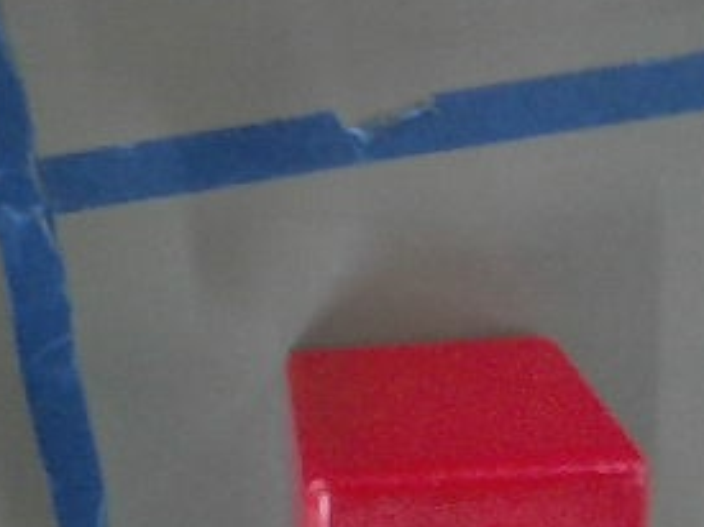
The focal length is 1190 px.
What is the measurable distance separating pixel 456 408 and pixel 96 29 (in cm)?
8.2

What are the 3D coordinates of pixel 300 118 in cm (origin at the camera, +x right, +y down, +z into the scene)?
(-0.8, -2.4, 19.5)

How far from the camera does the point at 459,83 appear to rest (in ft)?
0.643

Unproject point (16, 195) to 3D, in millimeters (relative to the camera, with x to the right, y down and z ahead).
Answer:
(-55, -11, 193)

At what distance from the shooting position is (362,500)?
0.164 meters

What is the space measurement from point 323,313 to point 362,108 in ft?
0.119

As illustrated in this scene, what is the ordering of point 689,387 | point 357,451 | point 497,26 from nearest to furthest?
point 357,451, point 497,26, point 689,387

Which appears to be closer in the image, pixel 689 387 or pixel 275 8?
pixel 275 8

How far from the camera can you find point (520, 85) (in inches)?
7.77

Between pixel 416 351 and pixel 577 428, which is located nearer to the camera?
pixel 577 428

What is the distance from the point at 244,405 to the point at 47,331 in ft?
0.120

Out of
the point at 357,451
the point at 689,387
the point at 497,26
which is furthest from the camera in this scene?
the point at 689,387

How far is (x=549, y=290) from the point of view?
20.9cm

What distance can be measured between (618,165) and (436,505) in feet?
0.235

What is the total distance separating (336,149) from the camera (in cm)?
19.7

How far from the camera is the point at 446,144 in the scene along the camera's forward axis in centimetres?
19.9

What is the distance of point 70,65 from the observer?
0.616ft

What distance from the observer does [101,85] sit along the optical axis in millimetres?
189

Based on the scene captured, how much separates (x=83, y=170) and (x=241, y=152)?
26 mm

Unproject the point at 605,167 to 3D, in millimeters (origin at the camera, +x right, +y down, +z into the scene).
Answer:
(43, -16, 203)

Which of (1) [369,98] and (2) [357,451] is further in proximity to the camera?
(1) [369,98]

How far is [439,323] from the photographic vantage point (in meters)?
0.209

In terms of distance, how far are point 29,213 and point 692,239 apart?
11.3 centimetres
